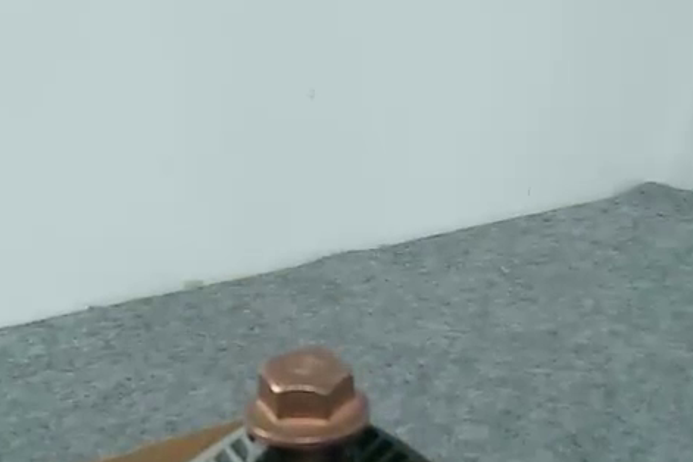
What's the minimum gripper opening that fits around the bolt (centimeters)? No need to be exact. 2 cm
